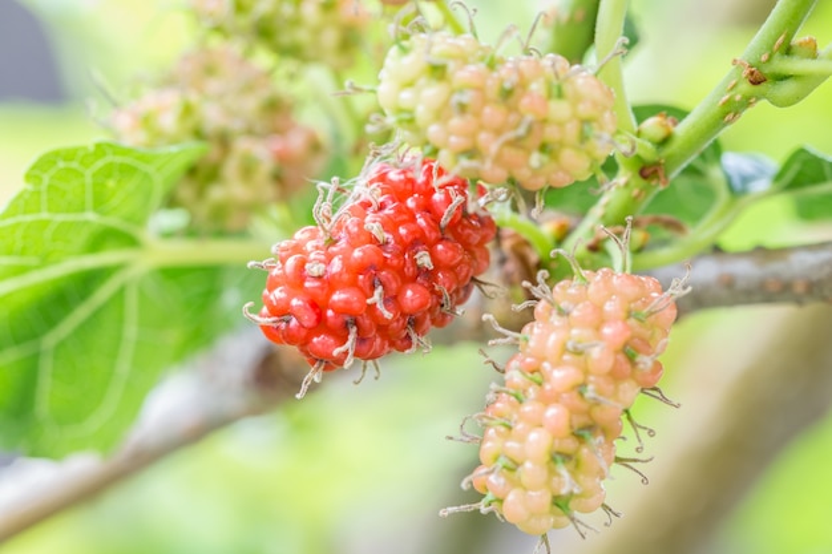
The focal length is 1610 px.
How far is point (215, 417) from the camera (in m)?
0.18
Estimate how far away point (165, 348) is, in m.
0.17
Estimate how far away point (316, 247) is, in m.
0.11
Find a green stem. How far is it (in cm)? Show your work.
Position in the image: (201, 253)
Endpoints: (136, 253), (269, 251)
Span in the image = √((269 - 136)² + (253 - 251)²) = 133 px
Real span ≈ 1.3 cm
Depth = focal length × real span / span in the image = 1610 × 1.3 / 133 = 15.7 cm
